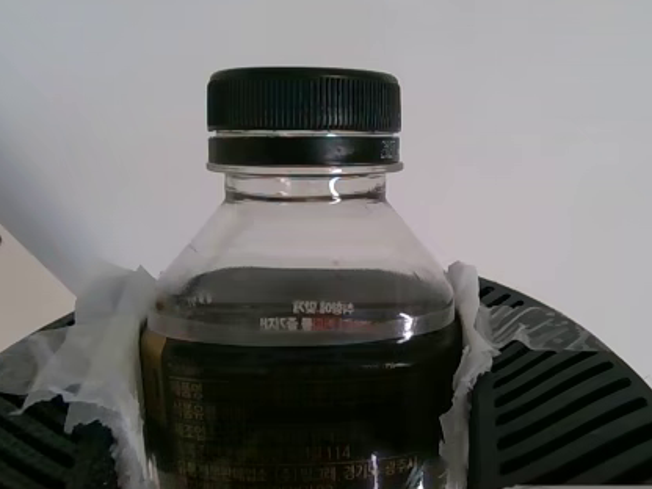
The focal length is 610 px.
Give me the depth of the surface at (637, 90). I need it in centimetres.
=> 53.7 centimeters
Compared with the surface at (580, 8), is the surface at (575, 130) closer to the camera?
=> No
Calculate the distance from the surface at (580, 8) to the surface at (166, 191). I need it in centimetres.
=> 41.1 centimeters
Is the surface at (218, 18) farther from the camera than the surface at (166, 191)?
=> No
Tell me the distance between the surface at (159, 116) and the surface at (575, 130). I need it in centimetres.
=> 38.3 centimeters
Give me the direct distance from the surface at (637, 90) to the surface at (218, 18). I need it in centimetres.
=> 36.6 centimeters
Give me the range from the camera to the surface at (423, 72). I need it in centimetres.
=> 51.9 centimeters
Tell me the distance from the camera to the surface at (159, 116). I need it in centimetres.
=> 55.2 centimeters
